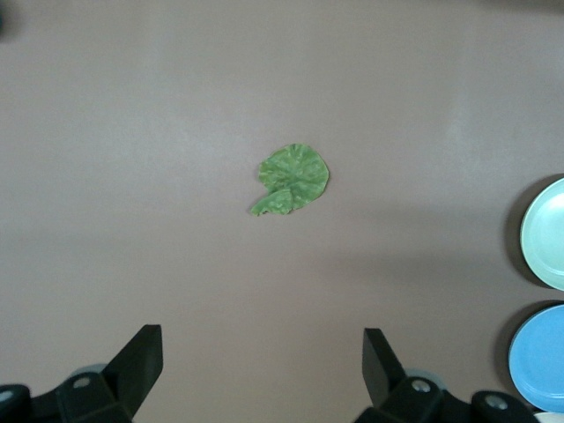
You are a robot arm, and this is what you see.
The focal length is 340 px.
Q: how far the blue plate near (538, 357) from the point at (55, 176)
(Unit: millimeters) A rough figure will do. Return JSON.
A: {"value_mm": 909}
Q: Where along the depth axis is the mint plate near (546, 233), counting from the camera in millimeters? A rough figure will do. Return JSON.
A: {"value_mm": 561}
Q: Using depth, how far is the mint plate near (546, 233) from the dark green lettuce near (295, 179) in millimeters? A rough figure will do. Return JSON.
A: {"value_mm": 426}
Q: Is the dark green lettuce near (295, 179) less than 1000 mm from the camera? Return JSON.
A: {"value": true}
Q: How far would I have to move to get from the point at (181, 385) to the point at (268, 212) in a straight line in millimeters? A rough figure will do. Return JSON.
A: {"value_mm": 366}
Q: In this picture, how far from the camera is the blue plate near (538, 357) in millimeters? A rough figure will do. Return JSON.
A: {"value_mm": 592}
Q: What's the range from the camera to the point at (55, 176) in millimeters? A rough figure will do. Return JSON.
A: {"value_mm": 606}
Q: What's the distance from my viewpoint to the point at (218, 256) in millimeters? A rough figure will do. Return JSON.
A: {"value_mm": 607}
